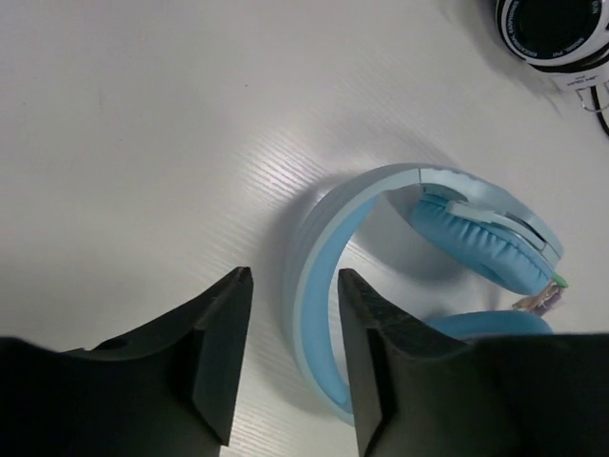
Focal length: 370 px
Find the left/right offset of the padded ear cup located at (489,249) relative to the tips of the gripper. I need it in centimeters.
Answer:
right 12
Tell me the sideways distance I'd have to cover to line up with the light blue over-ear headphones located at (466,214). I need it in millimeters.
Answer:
right 103
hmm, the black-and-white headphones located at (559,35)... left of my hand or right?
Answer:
right
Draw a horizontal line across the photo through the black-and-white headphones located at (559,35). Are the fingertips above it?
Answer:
no
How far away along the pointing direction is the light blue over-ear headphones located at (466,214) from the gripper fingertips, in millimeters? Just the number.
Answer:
69
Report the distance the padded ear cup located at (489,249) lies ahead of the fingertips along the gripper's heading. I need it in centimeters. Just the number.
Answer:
6
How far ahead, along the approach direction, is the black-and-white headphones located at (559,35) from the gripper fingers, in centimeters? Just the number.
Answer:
23
